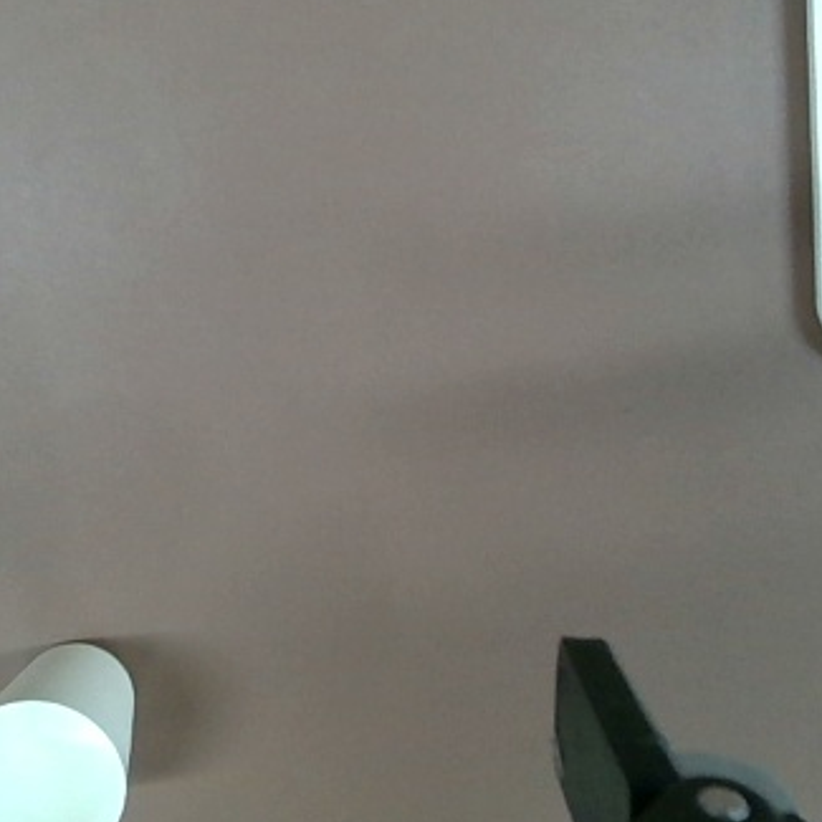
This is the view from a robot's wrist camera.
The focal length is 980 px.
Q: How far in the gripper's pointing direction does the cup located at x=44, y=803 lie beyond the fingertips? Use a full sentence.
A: To be level with the cup located at x=44, y=803, the gripper must still advance 23.1 centimeters.
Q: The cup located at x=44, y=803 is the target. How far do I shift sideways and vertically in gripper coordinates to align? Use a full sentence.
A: The in-plane displacement from the gripper axis to the cup located at x=44, y=803 amounts to 11.0 centimeters to the left and 16.2 centimeters down.
